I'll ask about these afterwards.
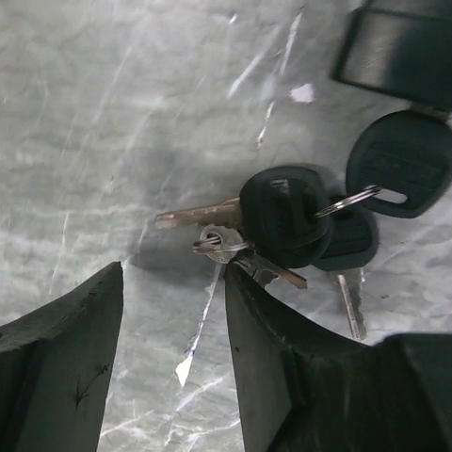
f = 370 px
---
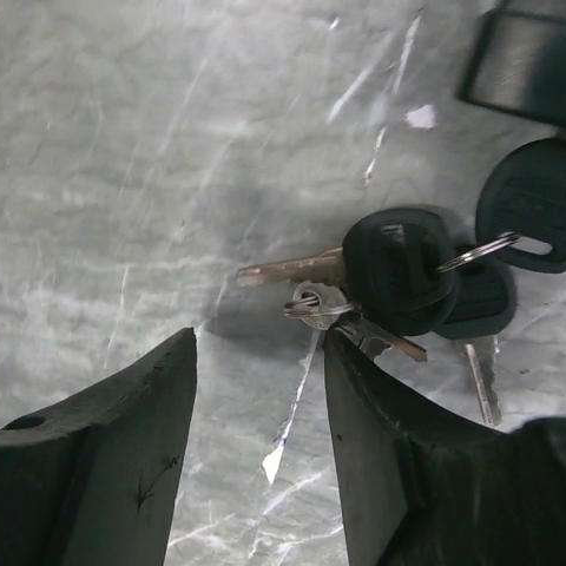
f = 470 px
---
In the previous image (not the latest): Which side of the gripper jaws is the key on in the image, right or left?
right

